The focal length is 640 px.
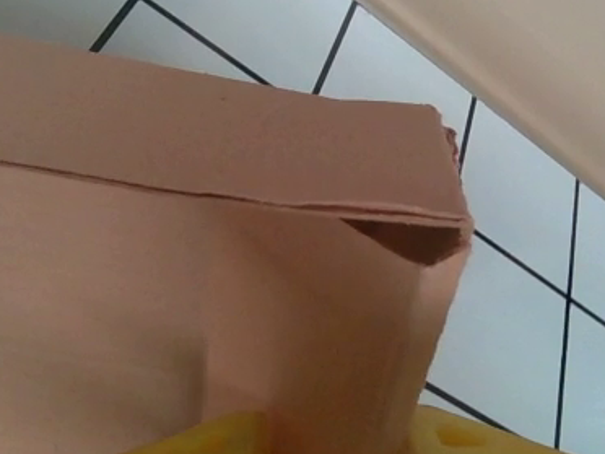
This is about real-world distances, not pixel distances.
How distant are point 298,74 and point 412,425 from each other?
10.93 inches

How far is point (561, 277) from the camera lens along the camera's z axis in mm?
394

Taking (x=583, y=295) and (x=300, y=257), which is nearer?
(x=300, y=257)

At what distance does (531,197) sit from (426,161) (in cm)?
34.9

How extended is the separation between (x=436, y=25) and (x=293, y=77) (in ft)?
0.42

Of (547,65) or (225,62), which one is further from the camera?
(547,65)

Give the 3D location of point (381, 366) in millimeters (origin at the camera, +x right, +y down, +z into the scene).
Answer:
(10, 17, 79)

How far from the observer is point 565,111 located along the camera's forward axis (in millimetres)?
436

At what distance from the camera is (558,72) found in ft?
1.37

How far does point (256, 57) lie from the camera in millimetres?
326

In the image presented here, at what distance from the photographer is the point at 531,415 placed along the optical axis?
13.36 inches

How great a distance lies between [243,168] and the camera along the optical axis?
80 mm

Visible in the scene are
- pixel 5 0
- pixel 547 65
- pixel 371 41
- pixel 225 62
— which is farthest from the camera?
pixel 547 65

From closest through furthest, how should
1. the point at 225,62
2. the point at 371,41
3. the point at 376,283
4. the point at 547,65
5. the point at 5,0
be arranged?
the point at 376,283 < the point at 5,0 < the point at 225,62 < the point at 371,41 < the point at 547,65

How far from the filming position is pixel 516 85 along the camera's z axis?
43.0cm

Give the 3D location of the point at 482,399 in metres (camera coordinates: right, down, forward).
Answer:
(0.091, 0.087, 0.326)

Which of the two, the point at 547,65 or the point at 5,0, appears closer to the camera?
the point at 5,0

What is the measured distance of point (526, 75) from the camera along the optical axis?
423 millimetres

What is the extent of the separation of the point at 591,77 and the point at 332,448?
39.5 cm

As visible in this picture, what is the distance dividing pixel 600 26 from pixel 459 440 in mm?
376

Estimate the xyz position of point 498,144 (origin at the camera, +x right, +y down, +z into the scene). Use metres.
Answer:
(0.126, -0.053, 0.408)

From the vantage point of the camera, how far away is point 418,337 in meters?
0.08

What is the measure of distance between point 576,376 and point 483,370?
74 millimetres
